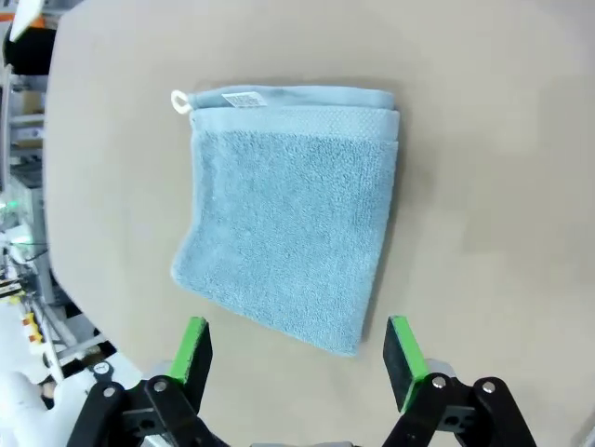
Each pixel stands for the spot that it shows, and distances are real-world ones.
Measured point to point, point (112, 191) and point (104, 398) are 393 mm apart.
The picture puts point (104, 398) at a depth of 78 mm.
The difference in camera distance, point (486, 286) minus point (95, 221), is -268 mm.
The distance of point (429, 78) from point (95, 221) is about 485 mm.
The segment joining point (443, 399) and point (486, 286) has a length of 128 mm.
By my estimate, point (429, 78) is 183 mm from the camera.
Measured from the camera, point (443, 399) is 84 mm away.
